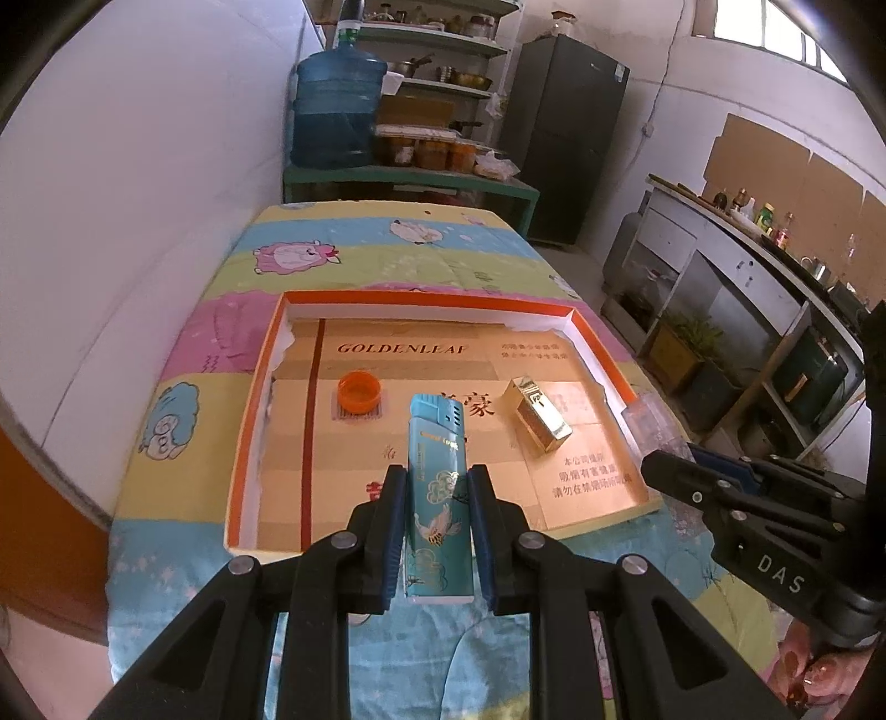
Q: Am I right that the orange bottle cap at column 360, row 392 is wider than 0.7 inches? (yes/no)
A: Yes.
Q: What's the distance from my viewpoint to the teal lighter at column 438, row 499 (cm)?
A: 11.8 centimetres.
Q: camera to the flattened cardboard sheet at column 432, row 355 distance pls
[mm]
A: 295 millimetres.
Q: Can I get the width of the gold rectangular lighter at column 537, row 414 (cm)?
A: 2.8 centimetres.
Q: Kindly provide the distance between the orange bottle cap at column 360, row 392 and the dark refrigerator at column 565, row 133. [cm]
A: 214.4 centimetres.
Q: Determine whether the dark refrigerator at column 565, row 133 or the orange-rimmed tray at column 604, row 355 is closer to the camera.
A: The orange-rimmed tray.
